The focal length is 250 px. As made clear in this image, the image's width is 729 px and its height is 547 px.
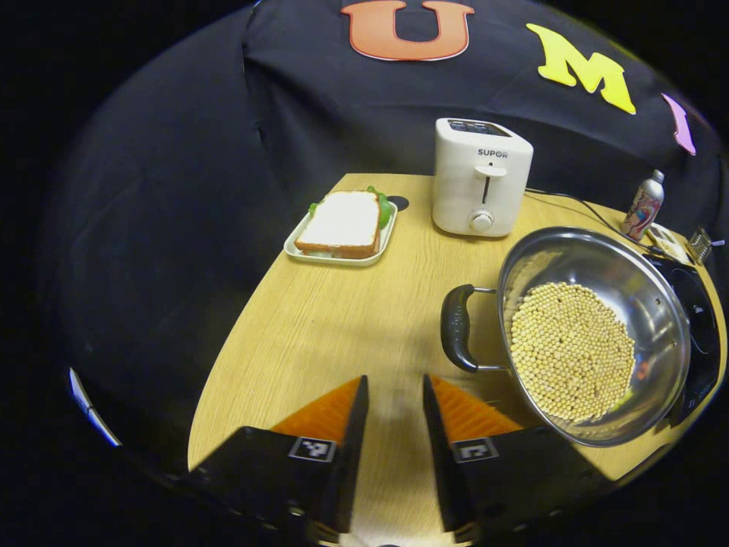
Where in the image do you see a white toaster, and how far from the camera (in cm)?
[480, 186], 23.2 cm

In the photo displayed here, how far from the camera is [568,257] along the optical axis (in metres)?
0.196

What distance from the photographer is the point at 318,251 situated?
0.272m

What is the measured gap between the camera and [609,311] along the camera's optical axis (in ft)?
0.559

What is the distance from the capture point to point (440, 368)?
18.2 cm

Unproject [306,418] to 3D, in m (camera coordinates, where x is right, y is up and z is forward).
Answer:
(-0.031, -0.077, 0.094)

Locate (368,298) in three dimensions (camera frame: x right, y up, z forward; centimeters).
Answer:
(0.4, -2.8, 24.4)

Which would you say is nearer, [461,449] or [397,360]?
[461,449]

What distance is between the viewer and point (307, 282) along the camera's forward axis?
0.884 ft

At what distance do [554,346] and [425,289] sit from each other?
150 millimetres

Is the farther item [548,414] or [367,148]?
[367,148]

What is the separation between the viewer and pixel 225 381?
0.614 ft

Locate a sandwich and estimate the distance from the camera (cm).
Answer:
(343, 228), 27.7 cm

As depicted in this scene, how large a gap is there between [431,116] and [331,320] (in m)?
0.495

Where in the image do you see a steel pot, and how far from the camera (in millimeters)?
(586,334), 165 millimeters

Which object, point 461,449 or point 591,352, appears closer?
point 461,449

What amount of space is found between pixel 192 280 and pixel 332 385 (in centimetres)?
45.0

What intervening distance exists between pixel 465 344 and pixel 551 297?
166mm

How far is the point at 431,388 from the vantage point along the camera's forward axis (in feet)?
0.397

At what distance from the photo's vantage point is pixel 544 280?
8.41 inches
